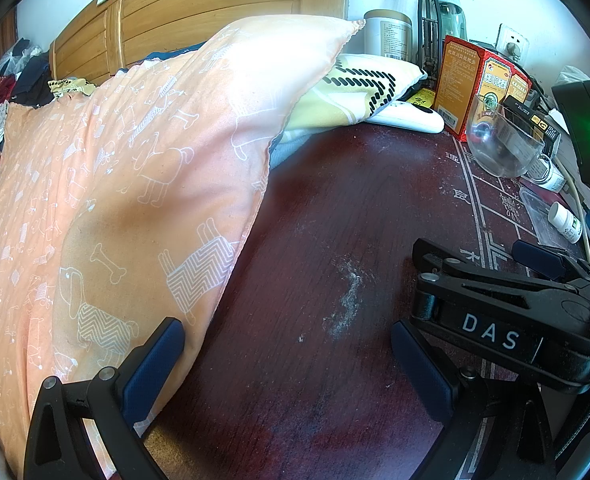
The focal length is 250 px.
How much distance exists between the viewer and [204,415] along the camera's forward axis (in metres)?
0.09

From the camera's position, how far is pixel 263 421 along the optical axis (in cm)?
9.1

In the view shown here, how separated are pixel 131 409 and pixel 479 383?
106 mm

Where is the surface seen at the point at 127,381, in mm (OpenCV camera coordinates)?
(-54, 45, 55)

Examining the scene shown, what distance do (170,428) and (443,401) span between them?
120mm

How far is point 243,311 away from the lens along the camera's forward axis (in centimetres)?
12.6

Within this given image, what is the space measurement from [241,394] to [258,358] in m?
0.02

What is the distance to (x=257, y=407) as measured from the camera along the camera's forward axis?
95mm

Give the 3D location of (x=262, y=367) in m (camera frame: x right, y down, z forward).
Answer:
(-0.015, 0.062, 0.107)

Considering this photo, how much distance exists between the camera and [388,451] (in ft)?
0.26

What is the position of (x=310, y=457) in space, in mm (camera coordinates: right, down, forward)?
(8, 100, 81)

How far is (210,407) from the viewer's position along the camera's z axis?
9.3 centimetres

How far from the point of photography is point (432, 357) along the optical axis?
0.231ft

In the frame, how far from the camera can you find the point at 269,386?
0.334ft

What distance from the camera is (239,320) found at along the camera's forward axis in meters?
0.12
